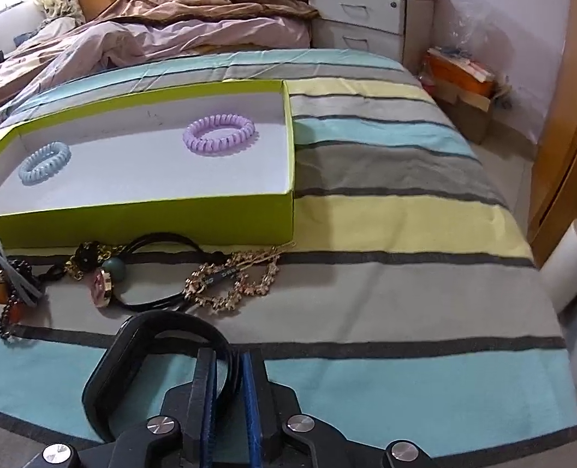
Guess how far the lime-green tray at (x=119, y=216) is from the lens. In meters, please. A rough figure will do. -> 0.15
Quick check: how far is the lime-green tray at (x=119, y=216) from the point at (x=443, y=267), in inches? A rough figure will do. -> 7
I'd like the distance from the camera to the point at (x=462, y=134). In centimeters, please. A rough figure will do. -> 130
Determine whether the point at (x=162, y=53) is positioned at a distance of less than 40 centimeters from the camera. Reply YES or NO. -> NO
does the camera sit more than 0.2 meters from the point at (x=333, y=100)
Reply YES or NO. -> YES
